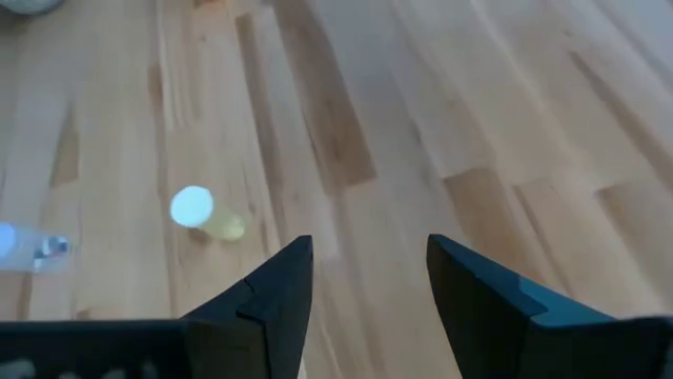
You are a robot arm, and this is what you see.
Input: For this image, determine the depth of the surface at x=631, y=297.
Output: Roughly 0.208 m.
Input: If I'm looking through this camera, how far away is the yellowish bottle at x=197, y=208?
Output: Roughly 0.215 m.
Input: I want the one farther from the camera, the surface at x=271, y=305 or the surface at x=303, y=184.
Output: The surface at x=303, y=184.
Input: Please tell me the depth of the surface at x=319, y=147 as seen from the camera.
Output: Roughly 0.284 m.
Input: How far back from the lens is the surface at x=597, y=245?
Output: Roughly 0.221 m.
